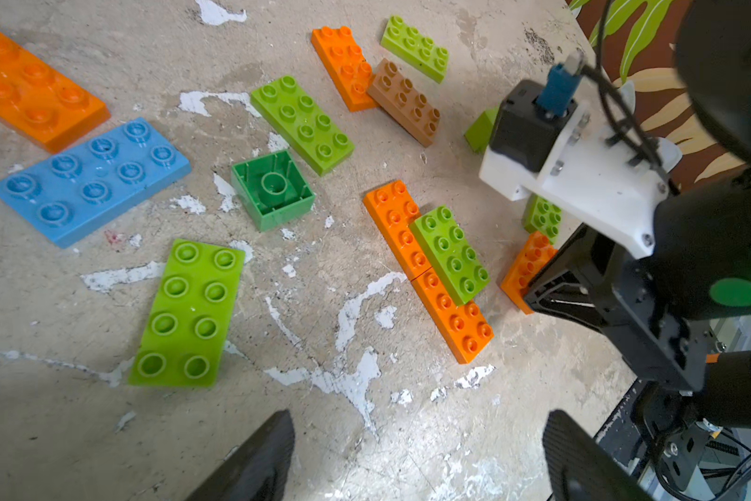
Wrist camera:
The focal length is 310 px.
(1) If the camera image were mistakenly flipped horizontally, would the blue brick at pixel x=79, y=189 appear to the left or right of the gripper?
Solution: right
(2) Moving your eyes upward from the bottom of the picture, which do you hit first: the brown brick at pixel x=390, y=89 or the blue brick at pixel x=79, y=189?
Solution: the blue brick
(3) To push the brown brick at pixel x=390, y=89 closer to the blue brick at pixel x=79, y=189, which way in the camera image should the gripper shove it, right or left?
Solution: left
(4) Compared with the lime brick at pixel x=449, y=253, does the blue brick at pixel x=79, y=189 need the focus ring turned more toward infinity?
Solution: no
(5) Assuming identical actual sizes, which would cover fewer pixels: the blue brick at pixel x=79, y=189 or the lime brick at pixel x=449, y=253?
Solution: the lime brick
